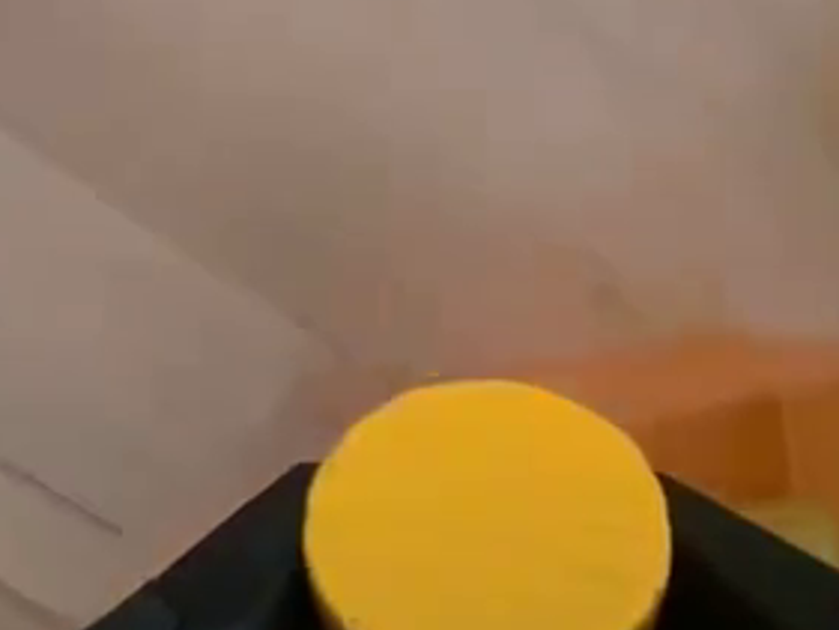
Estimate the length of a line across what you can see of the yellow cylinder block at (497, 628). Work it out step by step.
Real size ≈ 2.4 cm
Edges: (326, 628), (652, 628)
Size in the image = 652 - 326 = 326 px
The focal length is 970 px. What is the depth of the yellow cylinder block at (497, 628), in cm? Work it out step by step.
Depth = focal length * real size / size in the image = 970 * 2.4 / 326 = 7.1 cm
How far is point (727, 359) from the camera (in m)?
0.231
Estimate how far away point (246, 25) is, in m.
0.214
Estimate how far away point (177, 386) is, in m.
0.231
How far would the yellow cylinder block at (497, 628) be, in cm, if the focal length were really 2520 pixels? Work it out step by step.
Depth = focal length * real size / size in the image = 2520 * 2.4 / 326 = 18.6 cm
